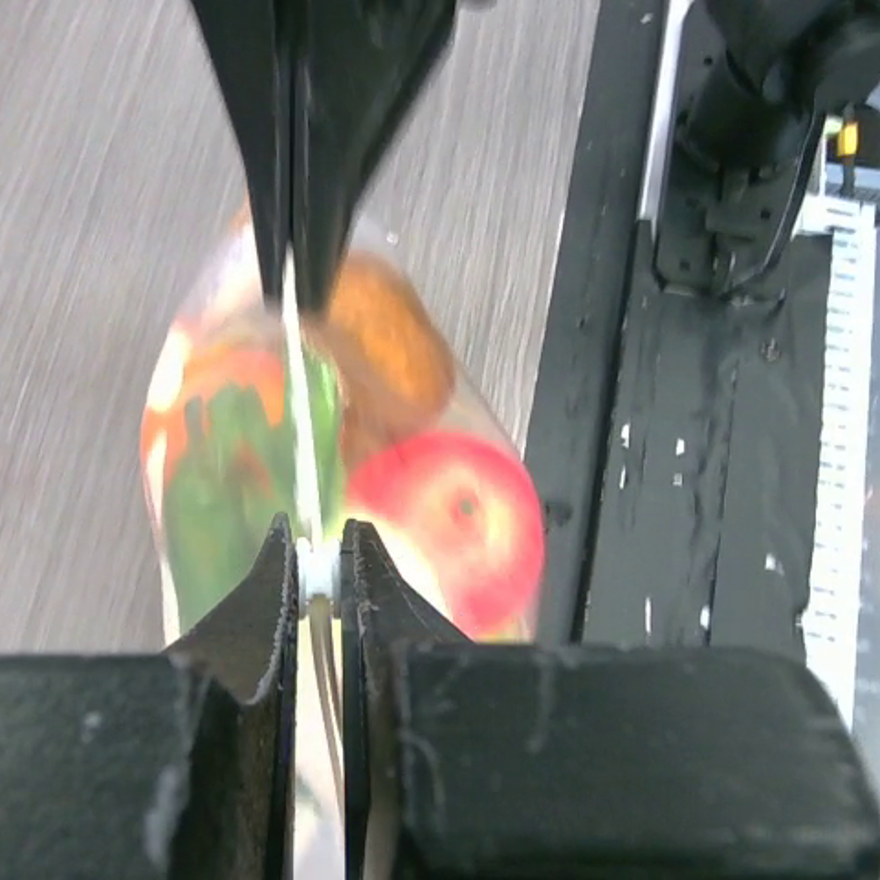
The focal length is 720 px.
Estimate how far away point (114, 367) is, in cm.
41.0
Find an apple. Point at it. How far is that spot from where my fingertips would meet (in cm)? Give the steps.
Where the fingertips would meet: at (328, 532), depth ≈ 14.9 cm
Apple: at (446, 490), depth ≈ 23.2 cm
Ahead = object depth - fingertip depth = 23.2 - 14.9 = 8.3 cm
Right of the fingertips ≈ 3.6 cm
Down from the fingertips ≈ -0.3 cm
Total distance = √(ahead² + right² + down²) = √(8.3² + 3.6² + (-0.3)²) = 9.1 cm
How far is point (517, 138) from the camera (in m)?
0.434
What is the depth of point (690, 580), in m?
0.356
